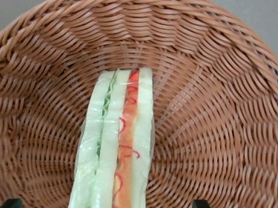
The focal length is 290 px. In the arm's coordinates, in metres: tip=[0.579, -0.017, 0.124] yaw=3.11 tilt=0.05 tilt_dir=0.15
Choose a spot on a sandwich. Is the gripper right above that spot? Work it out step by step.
Sandwich: pixel (113, 168)
Spot straight below the gripper: (111, 194)
Error right in the picture ≈ 0.000 m
Error up in the picture ≈ 0.010 m
Picture right, in the arm's axes = (cos(yaw), sin(yaw)) = (cos(3.11), sin(3.11)) = (-1.000, 0.032)
Picture up, in the arm's axes = (-sin(yaw), cos(yaw)) = (-0.032, -1.000)
Move = error right · picture right + error up · picture up = 0.000 · (-1.000, 0.032) + 0.010 · (-0.032, -1.000) = (0.000, -0.010) m
New position = tip + move = (0.579, -0.017) + (0.000, -0.010) = (0.579, -0.027) m
Length of the move = √(0.000² + (-0.010)²) = 0.010 m
Lined up (within 0.02 m)? 0.010 < 0.02, so yes
